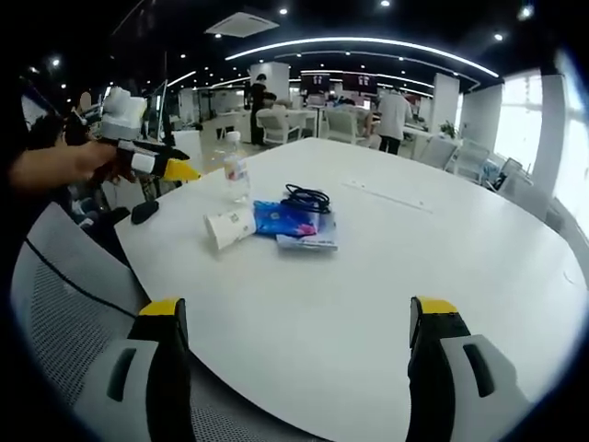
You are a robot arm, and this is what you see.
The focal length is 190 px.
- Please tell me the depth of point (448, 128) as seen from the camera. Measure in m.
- 2.374 m
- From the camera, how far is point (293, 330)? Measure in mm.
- 219 mm
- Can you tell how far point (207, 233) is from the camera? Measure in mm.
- 377 mm
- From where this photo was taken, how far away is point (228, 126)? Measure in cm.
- 474.0 cm
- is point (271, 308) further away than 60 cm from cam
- Nope
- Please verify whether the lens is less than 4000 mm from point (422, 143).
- Yep
